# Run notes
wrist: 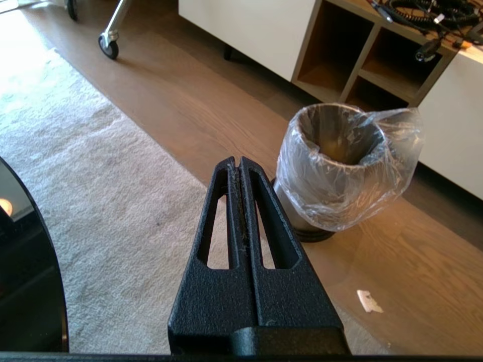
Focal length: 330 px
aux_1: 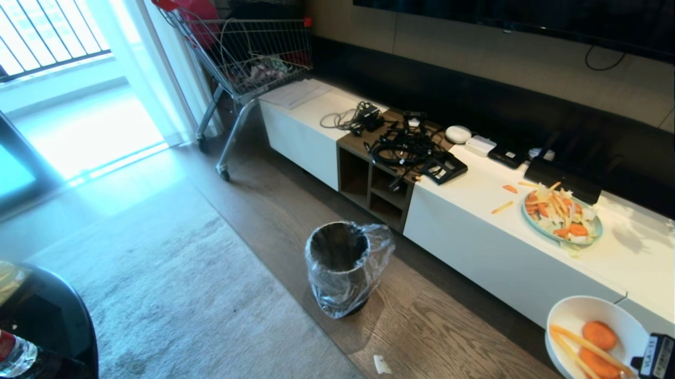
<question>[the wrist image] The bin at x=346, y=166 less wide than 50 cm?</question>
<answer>Yes.</answer>
